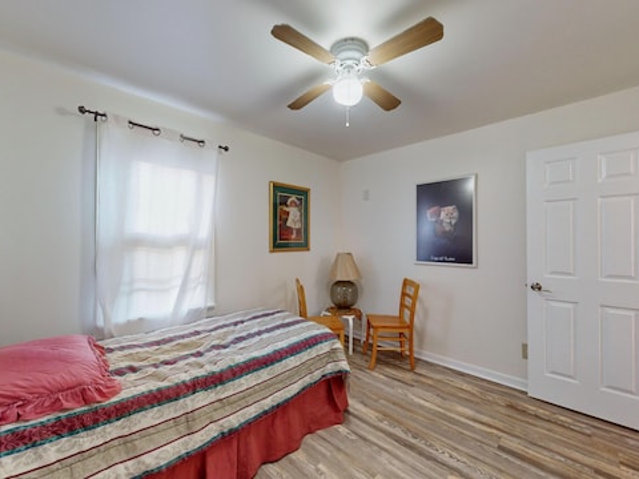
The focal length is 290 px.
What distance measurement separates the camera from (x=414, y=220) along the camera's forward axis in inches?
135

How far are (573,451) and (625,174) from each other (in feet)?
6.28

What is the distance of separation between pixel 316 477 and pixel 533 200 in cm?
264

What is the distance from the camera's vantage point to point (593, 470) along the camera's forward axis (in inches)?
69.5

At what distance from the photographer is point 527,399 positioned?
252 centimetres

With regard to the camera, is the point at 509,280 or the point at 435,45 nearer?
the point at 435,45

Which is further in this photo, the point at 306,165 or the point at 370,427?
the point at 306,165

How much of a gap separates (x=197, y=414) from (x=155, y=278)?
127 centimetres

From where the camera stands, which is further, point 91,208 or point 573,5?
point 91,208

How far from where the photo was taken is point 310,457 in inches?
70.9

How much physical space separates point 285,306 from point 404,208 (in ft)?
5.96

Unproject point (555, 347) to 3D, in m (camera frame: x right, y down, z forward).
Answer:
(1.90, 0.88, 2.46)

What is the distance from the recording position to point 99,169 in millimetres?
2035

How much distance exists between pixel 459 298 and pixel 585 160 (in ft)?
5.08

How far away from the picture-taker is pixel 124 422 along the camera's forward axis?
4.05 feet

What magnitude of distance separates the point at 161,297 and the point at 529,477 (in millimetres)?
2694

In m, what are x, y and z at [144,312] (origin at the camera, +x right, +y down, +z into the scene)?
(-1.39, 0.57, 2.26)

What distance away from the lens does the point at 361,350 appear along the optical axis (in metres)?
3.55

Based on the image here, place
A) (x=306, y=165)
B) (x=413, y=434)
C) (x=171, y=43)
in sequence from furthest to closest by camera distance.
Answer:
(x=306, y=165) > (x=413, y=434) > (x=171, y=43)

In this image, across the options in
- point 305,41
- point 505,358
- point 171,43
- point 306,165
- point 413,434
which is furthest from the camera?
point 306,165

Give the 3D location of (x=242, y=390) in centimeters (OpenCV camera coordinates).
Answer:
(-44, 86, 165)

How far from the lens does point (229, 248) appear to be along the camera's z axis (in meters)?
2.95

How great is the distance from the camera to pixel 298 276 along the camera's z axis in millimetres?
3624
